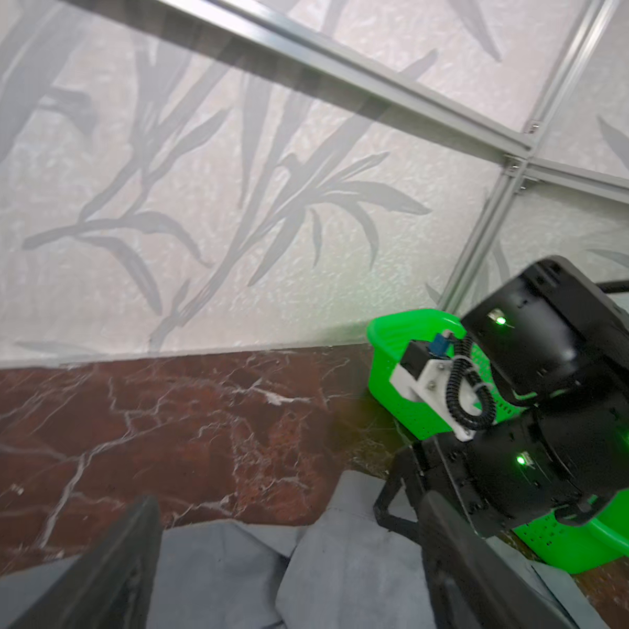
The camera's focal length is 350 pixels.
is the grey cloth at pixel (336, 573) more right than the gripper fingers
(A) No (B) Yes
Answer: B
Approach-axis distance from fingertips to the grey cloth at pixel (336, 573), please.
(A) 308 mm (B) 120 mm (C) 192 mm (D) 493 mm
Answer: B
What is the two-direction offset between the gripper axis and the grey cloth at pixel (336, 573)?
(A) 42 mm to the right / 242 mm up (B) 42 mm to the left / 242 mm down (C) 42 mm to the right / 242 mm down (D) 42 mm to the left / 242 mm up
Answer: C
